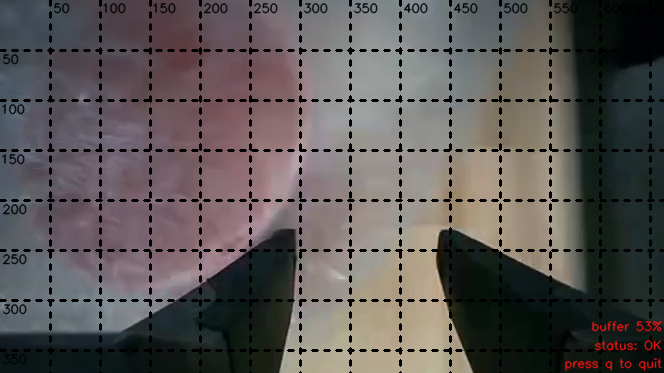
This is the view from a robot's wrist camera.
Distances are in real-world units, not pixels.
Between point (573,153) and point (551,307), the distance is 6 inches.
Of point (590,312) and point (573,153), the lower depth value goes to point (590,312).
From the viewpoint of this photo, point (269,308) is 3 inches away.
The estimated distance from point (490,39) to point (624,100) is 3 inches.
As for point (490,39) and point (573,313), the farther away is point (490,39).
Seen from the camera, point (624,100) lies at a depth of 7 inches.
